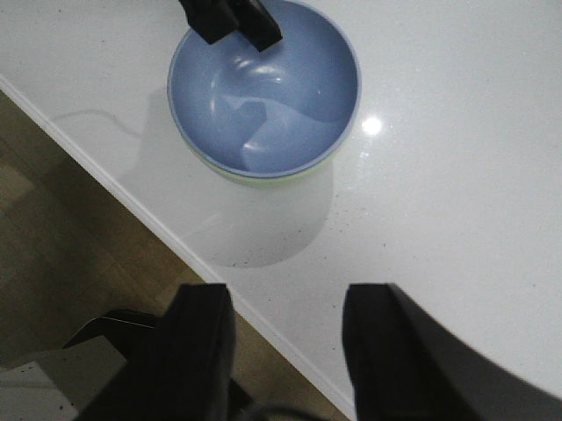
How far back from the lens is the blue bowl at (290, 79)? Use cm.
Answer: The z-distance from the camera to the blue bowl at (290, 79) is 35.9 cm.
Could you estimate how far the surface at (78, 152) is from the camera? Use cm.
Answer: In this image, the depth of the surface at (78, 152) is roughly 37.5 cm.
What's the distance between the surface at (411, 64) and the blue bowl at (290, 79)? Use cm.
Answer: Going straight from the surface at (411, 64) to the blue bowl at (290, 79) covers 12.3 cm.
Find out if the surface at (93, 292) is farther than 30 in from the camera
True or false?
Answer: True
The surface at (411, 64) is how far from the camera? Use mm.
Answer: The surface at (411, 64) appears at a camera distance of 400 mm.
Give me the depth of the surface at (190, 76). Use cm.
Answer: From where the picture was taken, the surface at (190, 76) is about 32.4 cm away.
